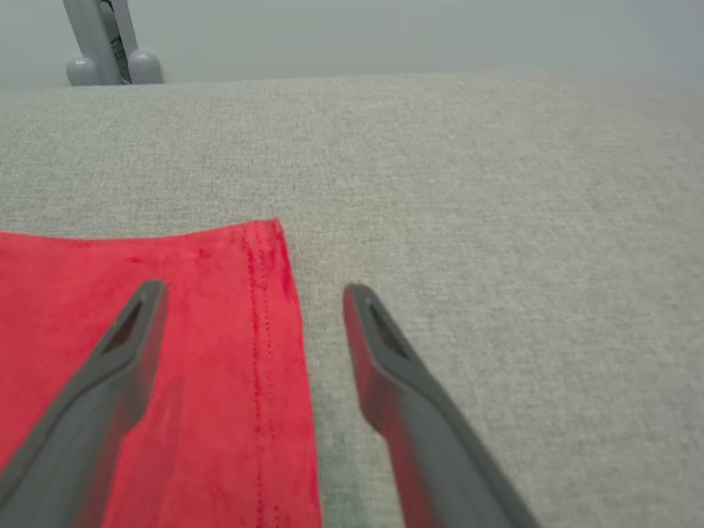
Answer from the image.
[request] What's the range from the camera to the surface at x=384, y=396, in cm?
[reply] About 8.3 cm
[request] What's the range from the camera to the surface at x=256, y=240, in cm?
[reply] About 17.6 cm
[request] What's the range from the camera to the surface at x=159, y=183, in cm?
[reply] About 20.1 cm
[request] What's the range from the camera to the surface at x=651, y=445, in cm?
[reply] About 15.4 cm
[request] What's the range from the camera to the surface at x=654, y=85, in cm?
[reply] About 31.6 cm
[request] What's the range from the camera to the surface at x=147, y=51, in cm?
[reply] About 51.6 cm
